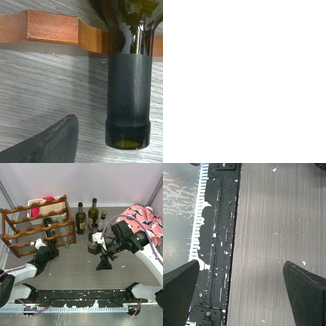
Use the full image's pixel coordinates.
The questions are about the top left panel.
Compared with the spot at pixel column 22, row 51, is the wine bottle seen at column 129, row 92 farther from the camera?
No

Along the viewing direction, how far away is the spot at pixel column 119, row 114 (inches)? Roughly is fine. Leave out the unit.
5

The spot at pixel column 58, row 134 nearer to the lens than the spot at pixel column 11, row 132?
Yes

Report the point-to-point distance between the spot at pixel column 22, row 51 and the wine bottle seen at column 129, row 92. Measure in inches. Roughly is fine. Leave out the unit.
3

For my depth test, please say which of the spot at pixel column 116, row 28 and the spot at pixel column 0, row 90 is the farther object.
spot at pixel column 0, row 90

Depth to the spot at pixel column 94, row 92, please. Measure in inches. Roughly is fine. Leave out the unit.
7

